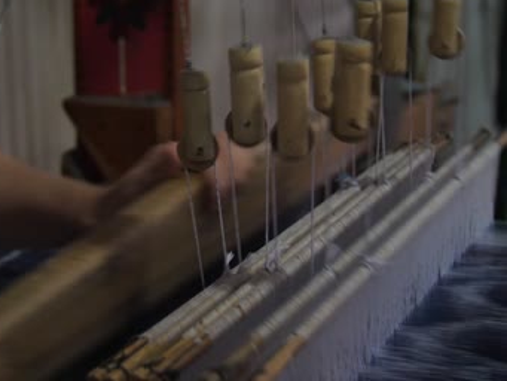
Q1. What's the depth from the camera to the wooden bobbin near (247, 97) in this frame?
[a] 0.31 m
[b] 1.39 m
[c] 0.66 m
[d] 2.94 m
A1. [b]

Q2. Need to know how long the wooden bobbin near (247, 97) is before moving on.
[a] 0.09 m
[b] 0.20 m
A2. [a]

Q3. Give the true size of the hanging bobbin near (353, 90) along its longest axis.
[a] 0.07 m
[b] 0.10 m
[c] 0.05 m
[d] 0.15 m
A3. [b]

